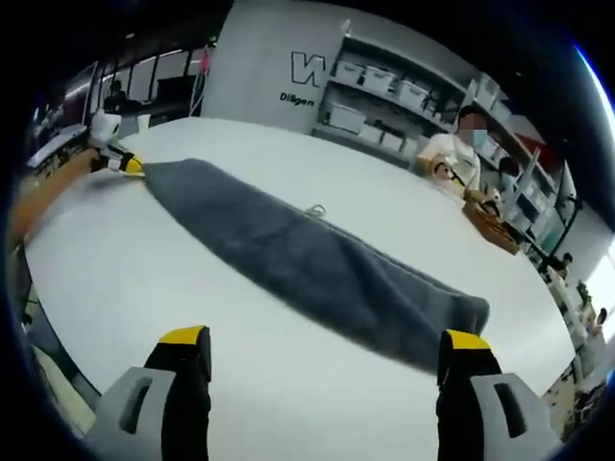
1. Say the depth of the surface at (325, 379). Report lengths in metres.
Around 0.164m.
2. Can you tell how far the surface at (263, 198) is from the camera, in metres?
Around 0.362m.
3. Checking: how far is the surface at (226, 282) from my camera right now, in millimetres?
Around 219mm.
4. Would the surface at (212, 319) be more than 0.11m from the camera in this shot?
Yes.
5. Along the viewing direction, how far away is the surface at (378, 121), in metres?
Around 2.288m.
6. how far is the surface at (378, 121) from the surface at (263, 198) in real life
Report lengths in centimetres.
Around 259.0cm.
